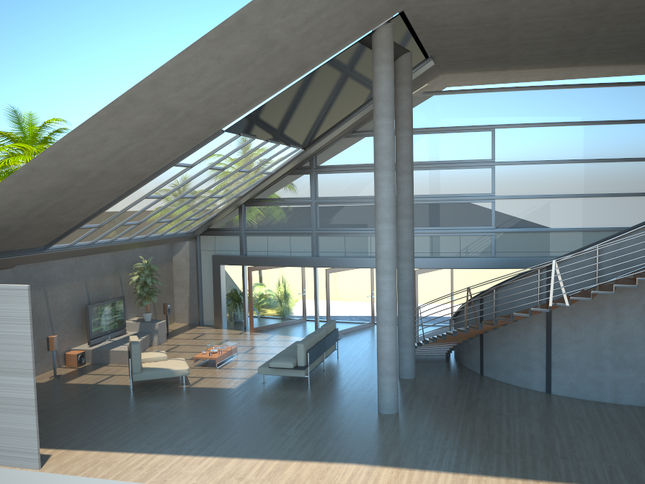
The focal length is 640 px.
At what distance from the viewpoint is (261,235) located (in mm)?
19146

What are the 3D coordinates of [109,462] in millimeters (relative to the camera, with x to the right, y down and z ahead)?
(-3227, 3348, 9683)

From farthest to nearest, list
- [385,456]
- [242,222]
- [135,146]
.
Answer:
[242,222] → [135,146] → [385,456]

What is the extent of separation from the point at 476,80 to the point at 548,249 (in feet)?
16.7

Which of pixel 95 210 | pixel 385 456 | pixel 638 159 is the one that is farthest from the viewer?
pixel 638 159

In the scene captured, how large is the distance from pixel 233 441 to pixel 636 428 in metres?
6.69

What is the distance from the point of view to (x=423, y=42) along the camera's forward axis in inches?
528

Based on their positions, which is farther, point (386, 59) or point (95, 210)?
point (95, 210)

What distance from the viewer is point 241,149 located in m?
13.8

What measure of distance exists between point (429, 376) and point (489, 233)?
4.96 metres

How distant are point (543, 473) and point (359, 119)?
10573 millimetres

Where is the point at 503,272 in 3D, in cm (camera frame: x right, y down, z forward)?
(927, 155, 3264)

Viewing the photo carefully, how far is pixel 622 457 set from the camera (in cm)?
938

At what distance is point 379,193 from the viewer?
11.3 meters

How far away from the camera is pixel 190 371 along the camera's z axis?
14790mm

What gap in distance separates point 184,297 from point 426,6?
13.0 metres

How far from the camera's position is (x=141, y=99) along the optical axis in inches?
356

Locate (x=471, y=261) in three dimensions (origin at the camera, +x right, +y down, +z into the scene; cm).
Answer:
(396, 52, 1693)

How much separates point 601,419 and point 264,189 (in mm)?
11293

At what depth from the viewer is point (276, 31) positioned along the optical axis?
9.20 meters

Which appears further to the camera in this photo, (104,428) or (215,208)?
(215,208)

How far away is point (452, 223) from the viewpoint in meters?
17.3

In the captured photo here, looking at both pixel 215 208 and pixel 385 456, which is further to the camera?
pixel 215 208
